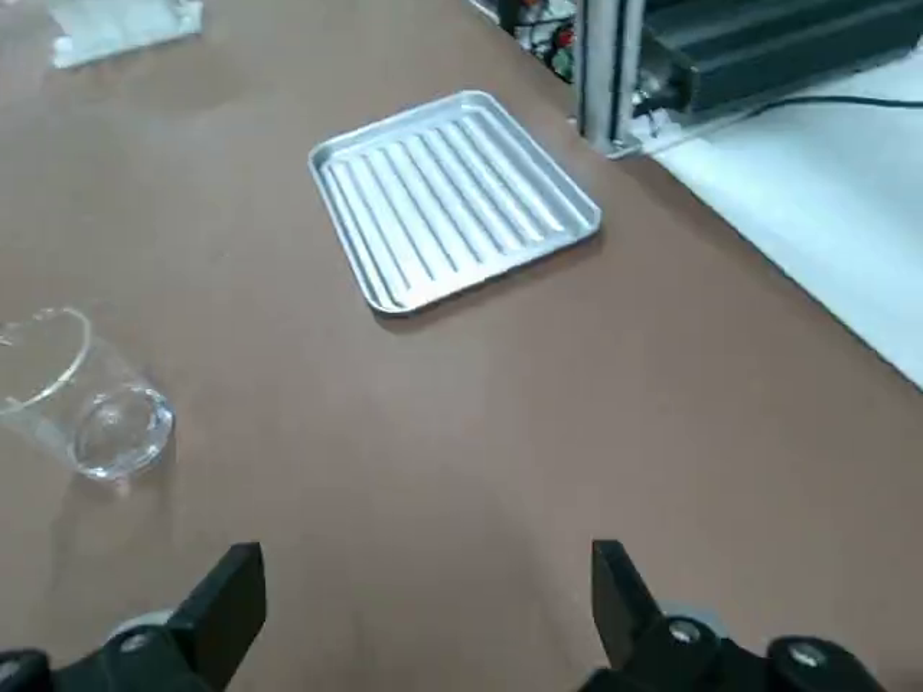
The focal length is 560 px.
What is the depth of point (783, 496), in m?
0.306
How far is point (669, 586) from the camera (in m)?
0.288
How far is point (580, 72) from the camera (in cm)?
47.6
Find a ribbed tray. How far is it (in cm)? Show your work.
Position in the image: (443, 198)
Edges: (341, 238), (544, 152)
Apparent size = sqrt((544 - 341)^2 + (238 - 152)^2) = 220 px
True size ≈ 19.8 cm
Distance from the camera = focal length * true size / apparent size = 560 * 19.8 / 220 = 50.4 cm
